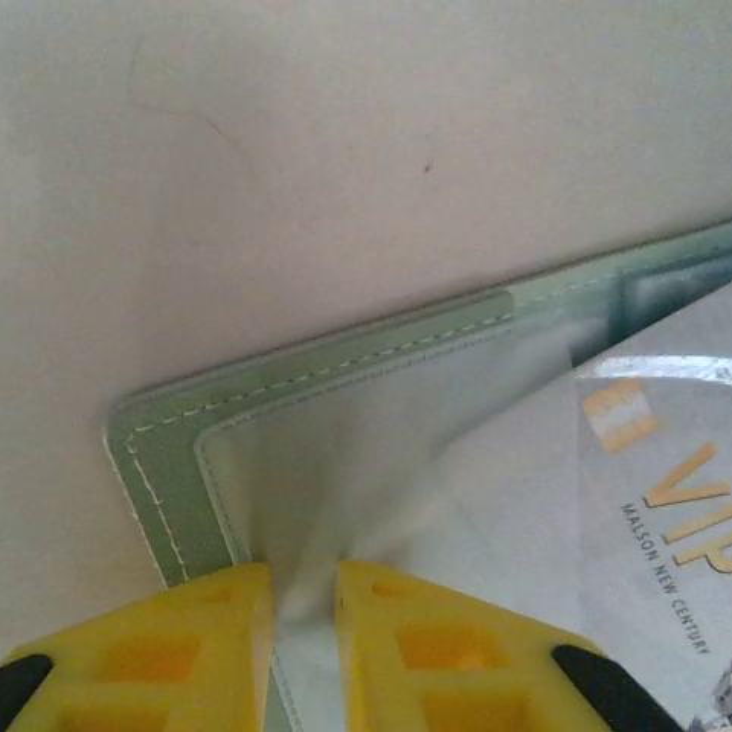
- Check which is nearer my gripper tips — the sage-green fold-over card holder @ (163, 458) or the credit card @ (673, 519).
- The sage-green fold-over card holder.
